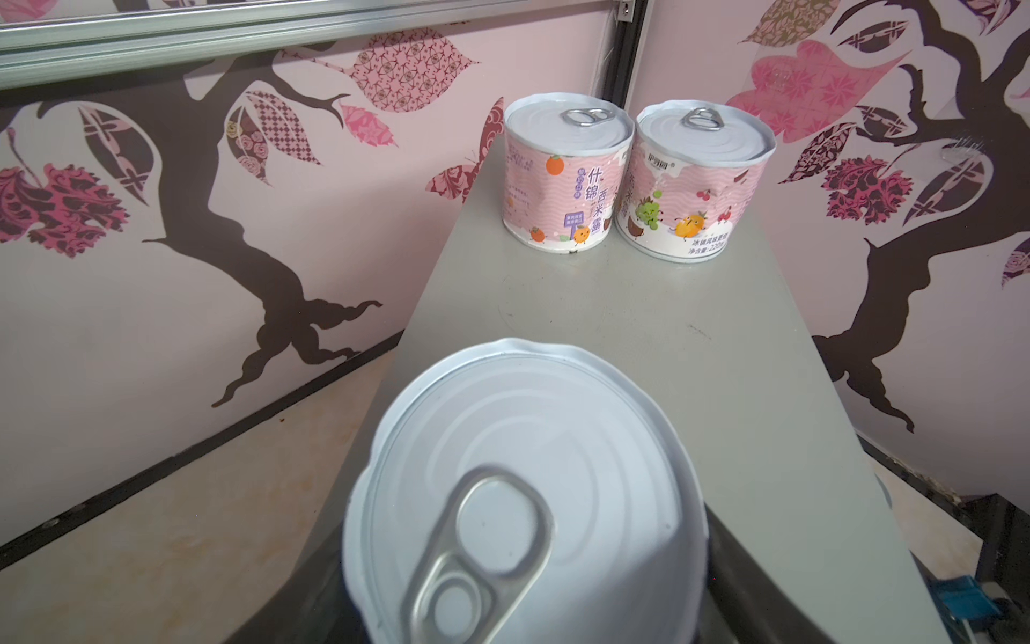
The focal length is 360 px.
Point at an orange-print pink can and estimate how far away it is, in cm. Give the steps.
Pixel: (566, 132)
Opposite edges: (567, 253), (569, 93)
Span in pixels = √((569 - 567)² + (253 - 93)²) = 160 px
Actual span ≈ 9.6 cm
Distance from the camera = focal length · actual span / span in pixels = 360 · 9.6 / 160 = 21.6 cm
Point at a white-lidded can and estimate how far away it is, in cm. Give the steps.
Pixel: (527, 524)
Opposite edges: (352, 491), (699, 491)
Span in pixels = 699 - 352 = 347 px
Actual span ≈ 7.5 cm
Distance from the camera = focal length · actual span / span in pixels = 360 · 7.5 / 347 = 7.8 cm
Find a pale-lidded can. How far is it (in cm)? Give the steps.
Pixel: (703, 146)
Opposite edges: (680, 261), (711, 103)
Span in pixels = √((711 - 680)² + (261 - 103)²) = 161 px
Actual span ≈ 9.4 cm
Distance from the camera = focal length · actual span / span in pixels = 360 · 9.4 / 161 = 21.0 cm
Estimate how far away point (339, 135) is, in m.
0.430
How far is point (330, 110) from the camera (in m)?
0.409
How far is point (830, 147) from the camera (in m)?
0.468
